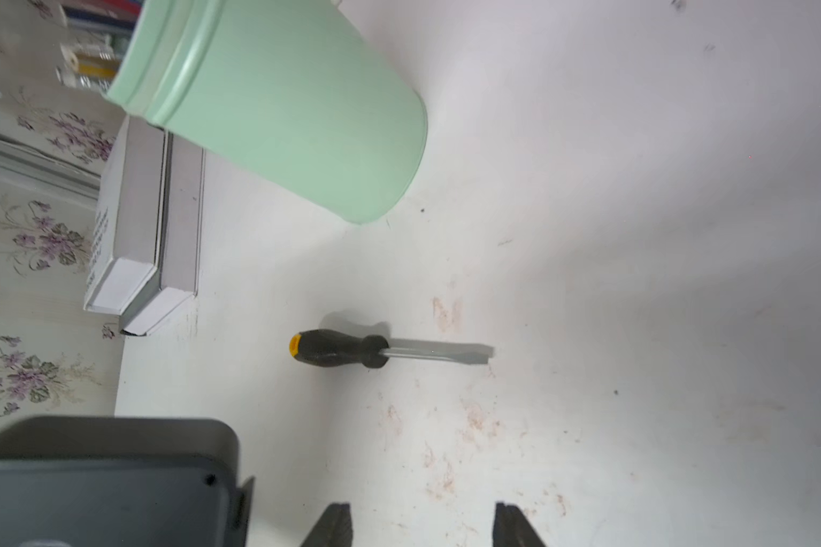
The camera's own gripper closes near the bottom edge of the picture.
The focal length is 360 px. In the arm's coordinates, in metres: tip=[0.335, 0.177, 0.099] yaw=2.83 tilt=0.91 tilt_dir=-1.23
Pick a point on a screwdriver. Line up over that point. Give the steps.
Screwdriver: at (328, 348)
Going straight down, the gripper lands at: (543, 472)
Error right in the picture ≈ -0.132 m
Error up in the picture ≈ 0.061 m
Picture right, in the arm's axes = (cos(yaw), sin(yaw)) = (cos(2.83), sin(2.83)) = (-0.952, 0.307)
Picture up, in the arm's axes = (-sin(yaw), cos(yaw)) = (-0.307, -0.952)
Move = error right × picture right + error up × picture up = -0.132 × (-0.952, 0.307) + 0.061 × (-0.307, -0.952) = (0.107, -0.099) m
New position = tip + move = (0.335, 0.177) + (0.107, -0.099) = (0.442, 0.078) m
Length of the move = √(0.107² + (-0.099)²) = 0.146 m
Lined up before the move (within 0.02 m)? 0.146 ≥ 0.02, so no
